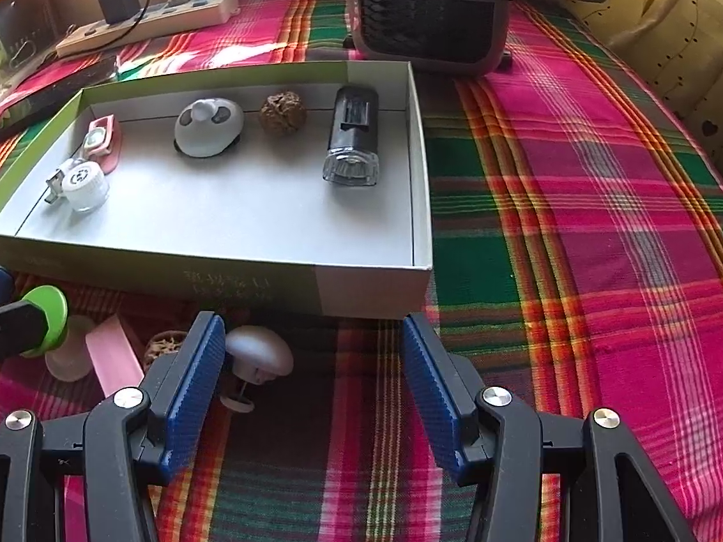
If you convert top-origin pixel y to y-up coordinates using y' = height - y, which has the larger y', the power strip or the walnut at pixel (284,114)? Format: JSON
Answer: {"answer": "the power strip"}
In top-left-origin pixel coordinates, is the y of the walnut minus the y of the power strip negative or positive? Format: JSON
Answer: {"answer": "positive"}
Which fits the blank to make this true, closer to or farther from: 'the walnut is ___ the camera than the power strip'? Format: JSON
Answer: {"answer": "closer to"}
